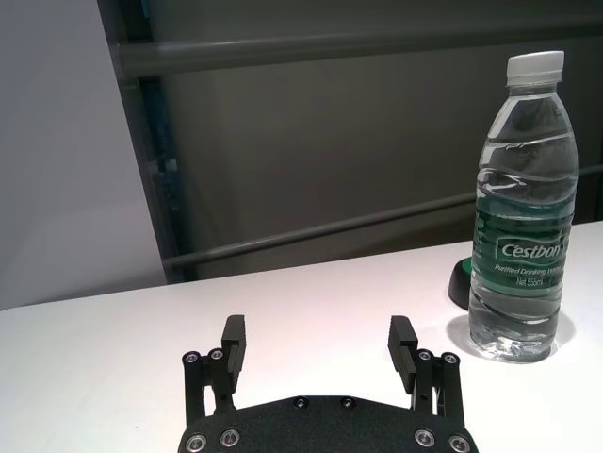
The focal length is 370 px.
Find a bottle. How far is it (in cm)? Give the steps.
Position in the image: (523, 227)
Opposite edges: (496, 358), (546, 52)
Apparent size = √((546 − 496)² + (358 − 52)²) = 310 px
True size ≈ 22.9 cm
Depth = focal length × true size / apparent size = 370 × 22.9 / 310 = 27.3 cm
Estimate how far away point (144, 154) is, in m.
0.55
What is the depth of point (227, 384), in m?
0.13
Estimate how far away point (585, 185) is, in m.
1.03
